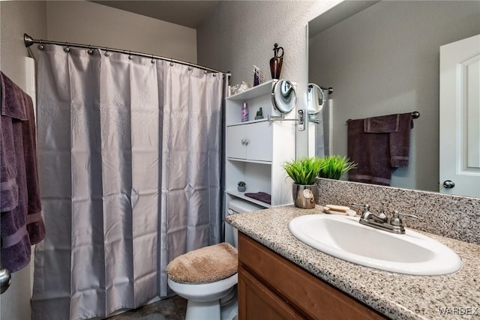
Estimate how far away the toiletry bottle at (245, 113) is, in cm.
177.0
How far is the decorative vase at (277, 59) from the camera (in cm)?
142.2
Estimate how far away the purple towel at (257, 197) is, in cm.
156.4
